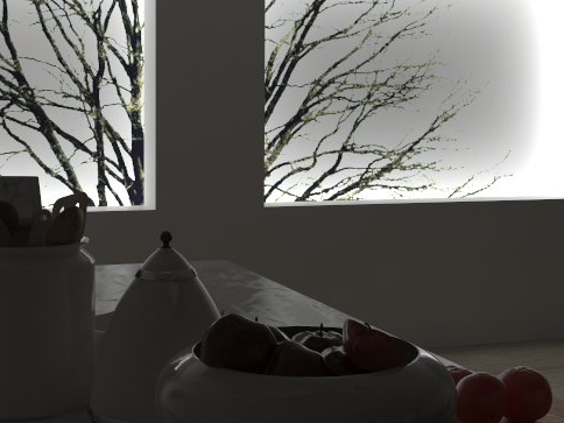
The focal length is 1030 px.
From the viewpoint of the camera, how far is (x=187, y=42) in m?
4.41

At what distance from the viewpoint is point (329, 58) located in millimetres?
5084

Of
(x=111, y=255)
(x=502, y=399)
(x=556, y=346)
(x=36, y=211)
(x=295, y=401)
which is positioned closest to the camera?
(x=295, y=401)

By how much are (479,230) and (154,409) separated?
13.2ft

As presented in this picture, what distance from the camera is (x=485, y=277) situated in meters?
5.02

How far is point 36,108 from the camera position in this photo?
4618 millimetres

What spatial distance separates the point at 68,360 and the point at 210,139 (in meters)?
3.24

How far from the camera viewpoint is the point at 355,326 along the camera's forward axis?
90 centimetres

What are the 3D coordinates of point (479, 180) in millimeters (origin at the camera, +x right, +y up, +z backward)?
(1038, 167, -5434)

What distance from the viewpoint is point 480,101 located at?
17.7 feet

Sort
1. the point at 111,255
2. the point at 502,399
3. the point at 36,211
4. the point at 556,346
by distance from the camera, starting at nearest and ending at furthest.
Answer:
the point at 502,399, the point at 36,211, the point at 111,255, the point at 556,346

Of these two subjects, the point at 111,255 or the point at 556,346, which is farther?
the point at 556,346

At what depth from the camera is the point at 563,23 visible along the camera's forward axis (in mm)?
5531

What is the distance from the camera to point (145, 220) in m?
4.42

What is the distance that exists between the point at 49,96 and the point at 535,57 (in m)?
2.57

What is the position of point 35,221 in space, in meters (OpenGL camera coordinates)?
(-0.30, -0.01, -1.26)

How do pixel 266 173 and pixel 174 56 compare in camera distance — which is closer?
pixel 174 56

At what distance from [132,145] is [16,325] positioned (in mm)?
3582

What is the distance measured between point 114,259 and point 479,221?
1.77 m

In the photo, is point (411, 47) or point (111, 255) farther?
point (411, 47)

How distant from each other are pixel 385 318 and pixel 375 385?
4.03m

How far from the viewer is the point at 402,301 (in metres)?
4.88

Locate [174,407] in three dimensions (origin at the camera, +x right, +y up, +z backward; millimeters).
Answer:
(-91, -164, -881)
